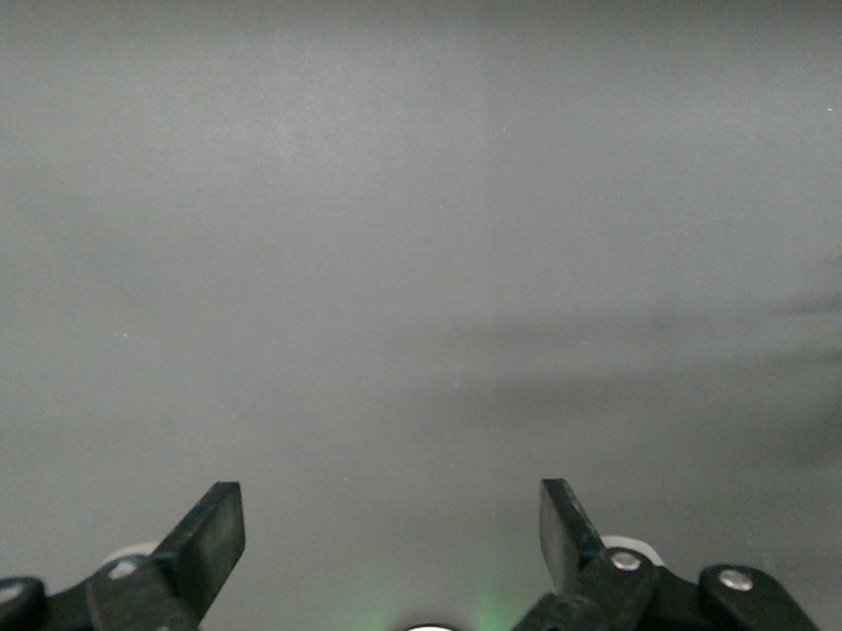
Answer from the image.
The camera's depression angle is 78 deg.
